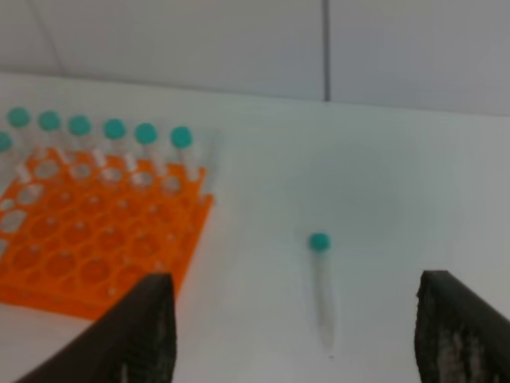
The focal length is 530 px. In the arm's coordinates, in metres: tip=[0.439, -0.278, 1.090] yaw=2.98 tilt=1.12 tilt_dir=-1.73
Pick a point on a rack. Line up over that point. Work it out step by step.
Rack: pixel (91, 242)
Where the gripper would land: below the picture
Error right in the picture ≈ -0.184 m
Error up in the picture ≈ 0.235 m
Picture right, in the arm's axes = (cos(yaw), sin(yaw)) = (cos(2.98), sin(2.98)) = (-0.987, 0.161)
Picture up, in the arm's axes = (-sin(yaw), cos(yaw)) = (-0.161, -0.987)
Move = error right · picture right + error up · picture up = -0.184 · (-0.987, 0.161) + 0.235 · (-0.161, -0.987) = (0.144, -0.262) m
Target = tip + move = (0.439, -0.278) + (0.144, -0.262) = (0.583, -0.540) m
Distance to move = √(0.144² + (-0.262)²) = 0.299 m
Already lined up (within 0.02 m)? 0.299 ≥ 0.02, so no
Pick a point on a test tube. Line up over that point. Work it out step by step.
Test tube: pixel (323, 285)
Where the gripper would land: below the picture
Error right in the picture ≈ 0.037 m
Error up in the picture ≈ 0.212 m
Picture right, in the arm's axes = (cos(yaw), sin(yaw)) = (cos(2.98), sin(2.98)) = (-0.987, 0.161)
Picture up, in the arm's axes = (-sin(yaw), cos(yaw)) = (-0.161, -0.987)
Move = error right · picture right + error up · picture up = 0.037 · (-0.987, 0.161) + 0.212 · (-0.161, -0.987) = (-0.071, -0.203) m
Target = tip + move = (0.439, -0.278) + (-0.071, -0.203) = (0.368, -0.481) m
Distance to move = √((-0.071)² + (-0.203)²) = 0.215 m
Already lined up (within 0.02 m)? 0.215 ≥ 0.02, so no
